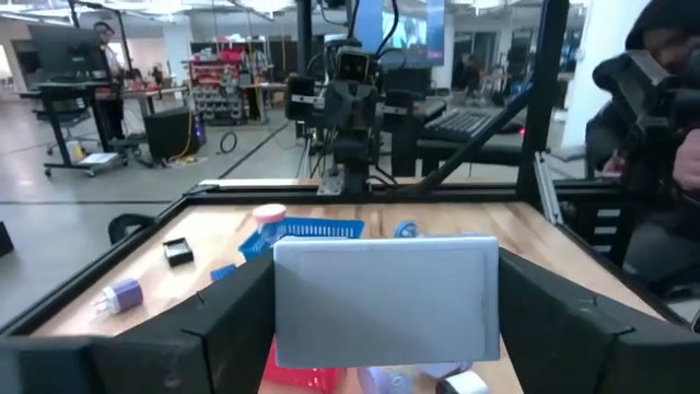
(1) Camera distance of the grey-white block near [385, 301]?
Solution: 0.091 metres
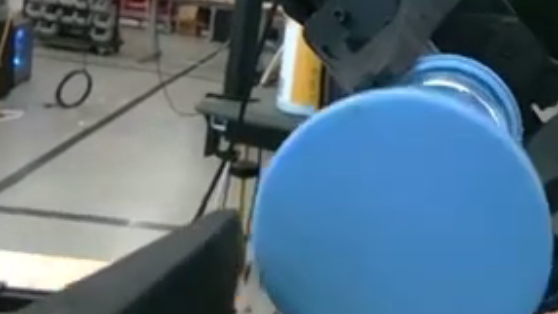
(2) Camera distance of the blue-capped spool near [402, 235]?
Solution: 0.089 metres
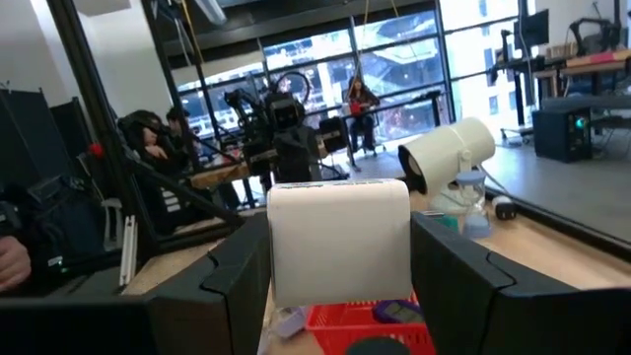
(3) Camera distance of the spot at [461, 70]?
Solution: 4.413 metres
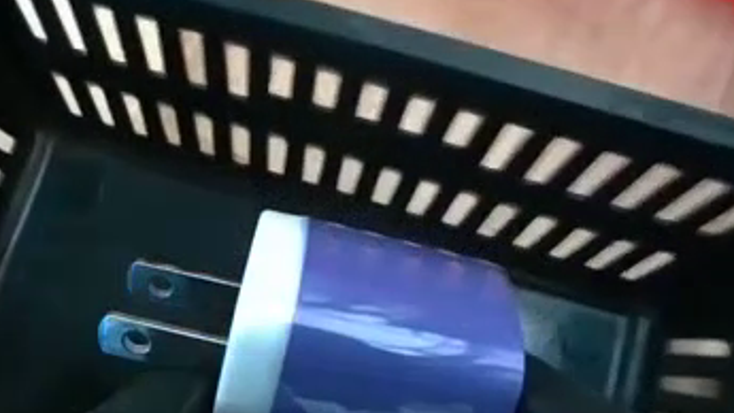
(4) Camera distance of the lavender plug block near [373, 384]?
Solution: 0.080 metres
